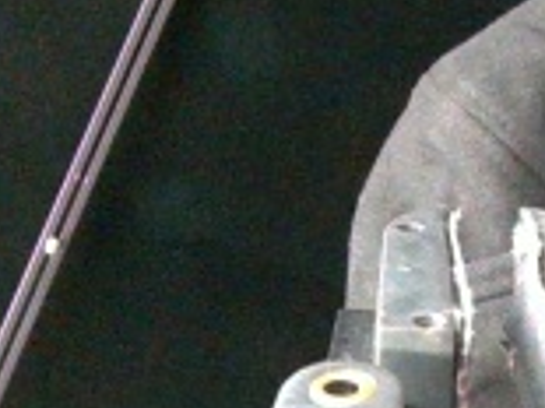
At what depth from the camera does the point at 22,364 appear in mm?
1210

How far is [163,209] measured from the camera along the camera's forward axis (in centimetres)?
120.3

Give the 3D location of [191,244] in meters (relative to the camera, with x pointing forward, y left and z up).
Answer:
(1.217, 0.118, -0.063)

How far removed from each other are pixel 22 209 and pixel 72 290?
0.14m

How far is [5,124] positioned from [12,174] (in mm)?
69

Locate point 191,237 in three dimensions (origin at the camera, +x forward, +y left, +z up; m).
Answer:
(1.216, 0.117, -0.052)

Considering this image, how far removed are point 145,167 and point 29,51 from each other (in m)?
0.22

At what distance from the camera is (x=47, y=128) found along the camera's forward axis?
1154 mm

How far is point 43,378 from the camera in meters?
1.22

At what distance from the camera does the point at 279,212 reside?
1.23 metres

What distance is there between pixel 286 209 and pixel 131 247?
0.784 ft

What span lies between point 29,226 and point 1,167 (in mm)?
92

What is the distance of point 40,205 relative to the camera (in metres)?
1.17

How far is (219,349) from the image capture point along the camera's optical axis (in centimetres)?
125.3

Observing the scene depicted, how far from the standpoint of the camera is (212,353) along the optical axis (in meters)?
1.25

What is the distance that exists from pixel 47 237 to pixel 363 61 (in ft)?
1.76

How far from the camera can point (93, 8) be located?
3.721 ft

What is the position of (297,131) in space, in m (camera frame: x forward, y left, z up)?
(1.216, -0.043, 0.112)
